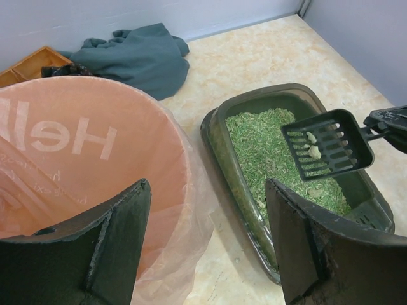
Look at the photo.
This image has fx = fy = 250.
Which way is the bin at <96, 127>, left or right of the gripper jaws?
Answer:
Left
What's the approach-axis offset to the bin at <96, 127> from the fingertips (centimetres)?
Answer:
13.4 centimetres
